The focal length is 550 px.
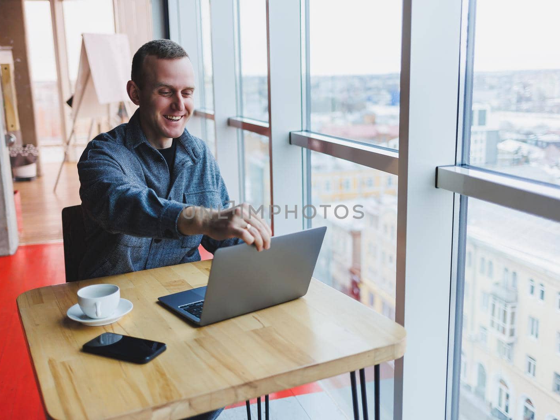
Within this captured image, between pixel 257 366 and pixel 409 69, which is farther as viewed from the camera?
pixel 409 69

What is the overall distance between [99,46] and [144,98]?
10.7 ft

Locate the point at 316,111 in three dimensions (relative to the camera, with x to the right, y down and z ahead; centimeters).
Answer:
(18, -47, 264)

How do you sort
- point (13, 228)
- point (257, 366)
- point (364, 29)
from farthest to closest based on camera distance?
point (13, 228) → point (364, 29) → point (257, 366)

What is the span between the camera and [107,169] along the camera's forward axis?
150 centimetres

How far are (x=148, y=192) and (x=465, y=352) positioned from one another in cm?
107

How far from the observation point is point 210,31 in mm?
3849

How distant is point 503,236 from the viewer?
4.88ft

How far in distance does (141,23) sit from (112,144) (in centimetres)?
372

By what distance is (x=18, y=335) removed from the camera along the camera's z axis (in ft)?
9.67

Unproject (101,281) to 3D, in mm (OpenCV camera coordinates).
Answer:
(-481, 193, 1484)

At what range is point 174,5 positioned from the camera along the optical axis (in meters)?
5.04

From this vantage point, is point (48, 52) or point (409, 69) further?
point (48, 52)

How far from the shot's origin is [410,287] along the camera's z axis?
5.39 feet

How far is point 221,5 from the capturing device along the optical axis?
381 centimetres

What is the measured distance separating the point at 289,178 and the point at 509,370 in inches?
60.5

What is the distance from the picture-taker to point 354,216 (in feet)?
7.52

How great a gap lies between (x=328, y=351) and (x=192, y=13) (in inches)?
174

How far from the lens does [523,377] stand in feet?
4.80

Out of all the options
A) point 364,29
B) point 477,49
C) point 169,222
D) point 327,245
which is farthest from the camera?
point 327,245

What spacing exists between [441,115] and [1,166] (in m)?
3.73

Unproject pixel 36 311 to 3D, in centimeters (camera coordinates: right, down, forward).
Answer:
(-58, 24, 131)
